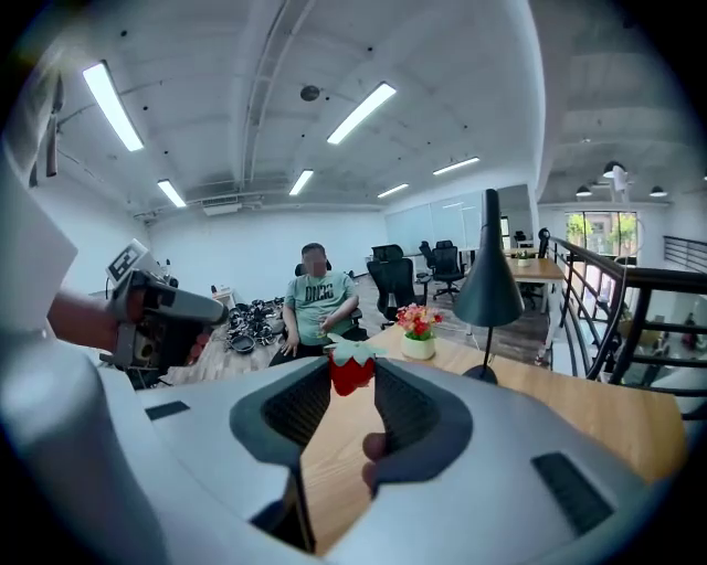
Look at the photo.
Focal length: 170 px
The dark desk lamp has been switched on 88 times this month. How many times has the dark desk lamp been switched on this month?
88 times

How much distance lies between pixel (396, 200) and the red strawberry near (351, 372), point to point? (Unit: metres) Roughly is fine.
Estimated: 6.5 metres.

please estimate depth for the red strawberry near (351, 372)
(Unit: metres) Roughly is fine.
The red strawberry near (351, 372) sits about 0.1 metres away.

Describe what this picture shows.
A gripper holds a red strawberry above a desk in a bright office, with a seated person, a lamp and office chairs beyond it.

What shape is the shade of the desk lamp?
The lamp's shade is shaped like a tall, narrow cone.

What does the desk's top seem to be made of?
Light-coloured wood

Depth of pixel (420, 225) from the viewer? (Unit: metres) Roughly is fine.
5.2 metres from the camera.

